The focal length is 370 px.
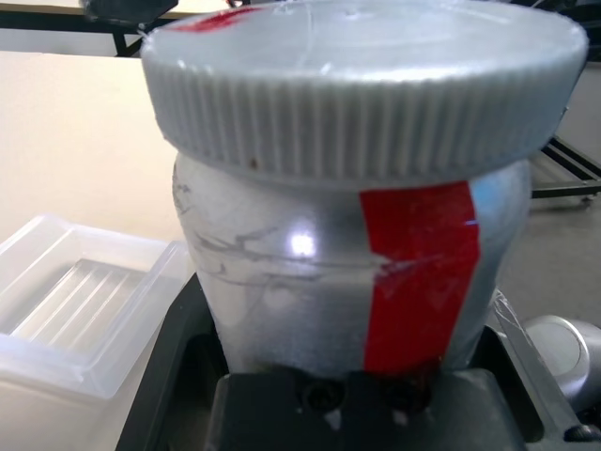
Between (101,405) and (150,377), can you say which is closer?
(150,377)

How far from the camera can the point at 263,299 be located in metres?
0.061

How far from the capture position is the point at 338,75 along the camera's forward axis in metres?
0.045

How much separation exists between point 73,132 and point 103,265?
0.792 ft

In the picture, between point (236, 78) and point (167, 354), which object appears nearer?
point (236, 78)

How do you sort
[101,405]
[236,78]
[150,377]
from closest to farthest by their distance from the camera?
[236,78]
[150,377]
[101,405]

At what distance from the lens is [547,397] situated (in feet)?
0.215

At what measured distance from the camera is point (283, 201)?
0.054 m

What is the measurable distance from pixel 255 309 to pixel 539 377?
0.177ft

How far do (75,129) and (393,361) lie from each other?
0.487 meters

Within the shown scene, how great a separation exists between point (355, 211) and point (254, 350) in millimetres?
34

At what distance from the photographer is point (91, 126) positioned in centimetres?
44.4

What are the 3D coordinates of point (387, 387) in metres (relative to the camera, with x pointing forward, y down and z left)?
(0.063, 0.027, -0.015)

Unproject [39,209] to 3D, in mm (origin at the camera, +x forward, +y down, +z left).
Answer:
(312, -16, 223)

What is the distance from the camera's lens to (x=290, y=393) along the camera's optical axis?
0.062m

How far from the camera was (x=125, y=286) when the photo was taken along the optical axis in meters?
0.256

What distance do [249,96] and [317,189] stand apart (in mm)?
15

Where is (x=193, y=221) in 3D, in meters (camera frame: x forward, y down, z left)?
(0.063, -0.001, 0.018)

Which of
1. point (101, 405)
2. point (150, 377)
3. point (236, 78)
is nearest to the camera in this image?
point (236, 78)

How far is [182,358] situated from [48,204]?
0.316m

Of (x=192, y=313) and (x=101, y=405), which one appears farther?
(x=101, y=405)

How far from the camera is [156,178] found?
14.48 inches

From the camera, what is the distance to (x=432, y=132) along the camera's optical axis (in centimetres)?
4.7
